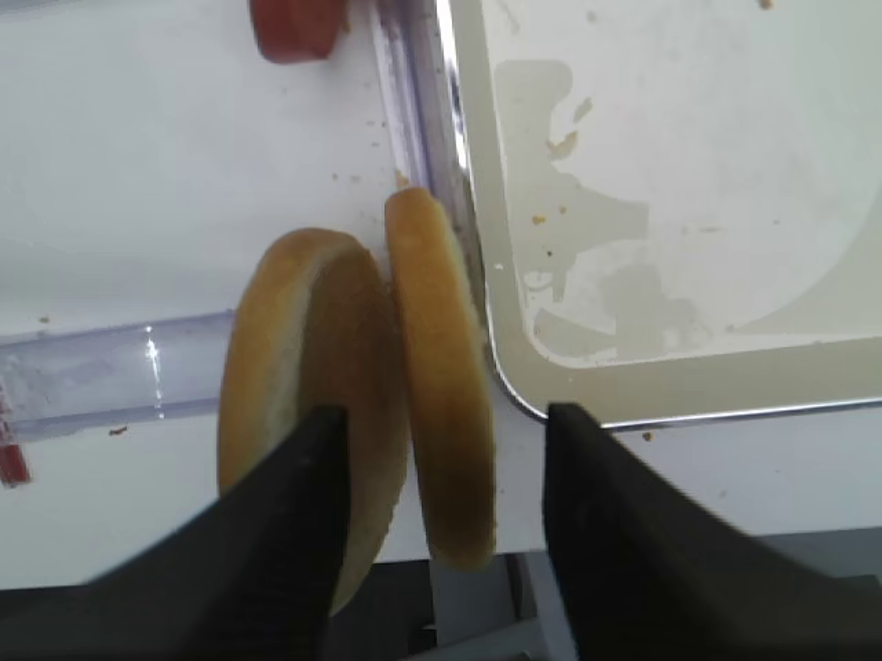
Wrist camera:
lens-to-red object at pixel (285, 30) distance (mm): 156
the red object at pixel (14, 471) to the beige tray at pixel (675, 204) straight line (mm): 251
